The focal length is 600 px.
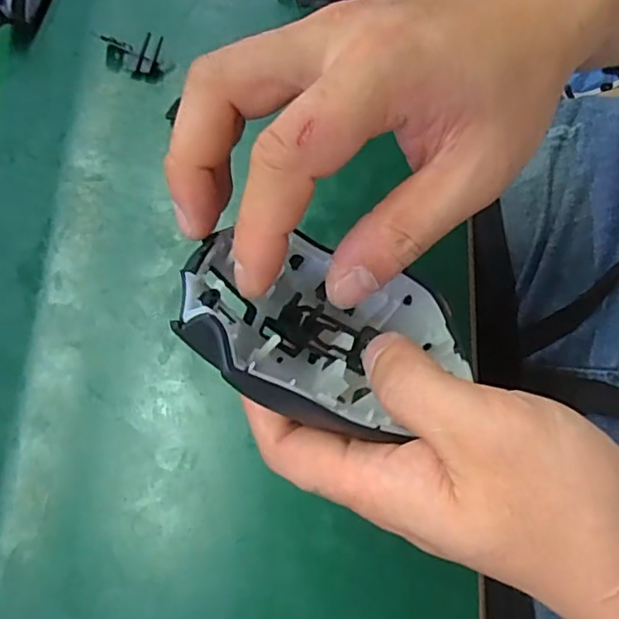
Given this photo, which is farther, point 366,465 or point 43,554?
point 43,554

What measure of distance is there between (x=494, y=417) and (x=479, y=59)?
116mm

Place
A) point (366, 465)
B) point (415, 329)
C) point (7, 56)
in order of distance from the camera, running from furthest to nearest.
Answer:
point (7, 56) → point (415, 329) → point (366, 465)

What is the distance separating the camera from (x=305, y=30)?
20.1cm

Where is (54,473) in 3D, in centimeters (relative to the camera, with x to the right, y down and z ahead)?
(-13.4, 8.7, 32.8)

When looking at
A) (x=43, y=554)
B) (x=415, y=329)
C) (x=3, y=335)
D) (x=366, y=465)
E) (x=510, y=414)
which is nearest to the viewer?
(x=510, y=414)

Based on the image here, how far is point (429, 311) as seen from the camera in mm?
246

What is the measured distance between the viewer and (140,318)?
0.35m

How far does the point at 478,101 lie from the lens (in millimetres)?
198

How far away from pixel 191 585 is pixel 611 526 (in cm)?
21.2

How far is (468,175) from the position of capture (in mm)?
208

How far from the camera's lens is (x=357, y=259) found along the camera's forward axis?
212 mm

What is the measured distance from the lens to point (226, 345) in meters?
0.20

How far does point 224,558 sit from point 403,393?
165 millimetres

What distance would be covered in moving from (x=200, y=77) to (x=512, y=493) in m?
0.16

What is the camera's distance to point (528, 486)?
17.4cm

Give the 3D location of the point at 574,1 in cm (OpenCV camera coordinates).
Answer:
(9.9, -11.5, 22.0)

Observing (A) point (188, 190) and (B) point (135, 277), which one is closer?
(A) point (188, 190)

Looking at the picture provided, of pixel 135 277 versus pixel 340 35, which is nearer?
pixel 340 35

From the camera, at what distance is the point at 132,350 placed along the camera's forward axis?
345 millimetres

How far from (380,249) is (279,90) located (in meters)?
0.06

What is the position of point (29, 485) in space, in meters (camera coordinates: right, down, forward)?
(-0.146, 0.092, 0.326)

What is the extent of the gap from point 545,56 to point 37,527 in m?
0.32
